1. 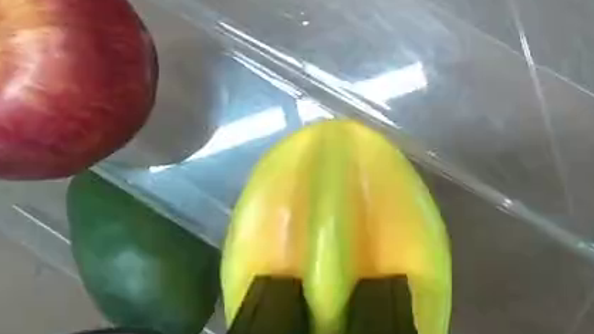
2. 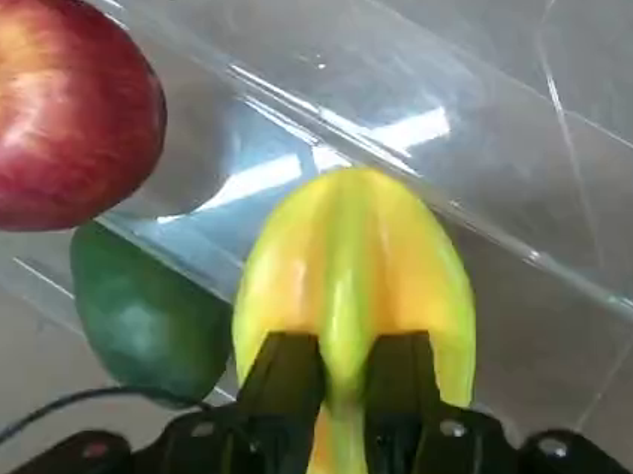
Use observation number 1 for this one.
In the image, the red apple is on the left.
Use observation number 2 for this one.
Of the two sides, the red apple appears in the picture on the left.
